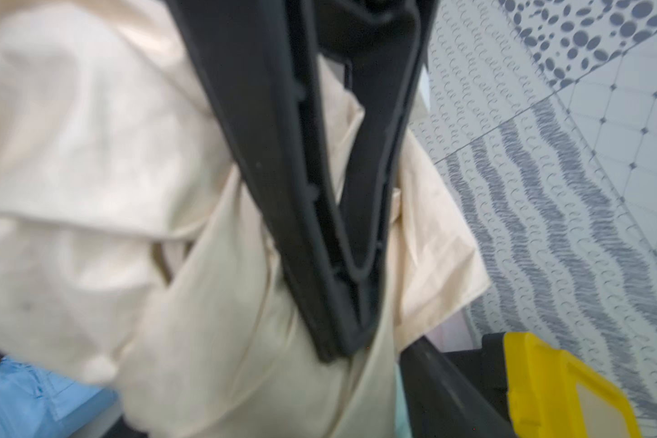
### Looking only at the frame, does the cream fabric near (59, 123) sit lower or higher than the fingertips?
In the frame, the cream fabric near (59, 123) appears higher than the fingertips.

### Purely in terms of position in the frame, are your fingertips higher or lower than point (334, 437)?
In the frame, the fingertips appear higher than point (334, 437).

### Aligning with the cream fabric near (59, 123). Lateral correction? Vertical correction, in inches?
Roughly 1.4 inches to the left and 2.9 inches up.

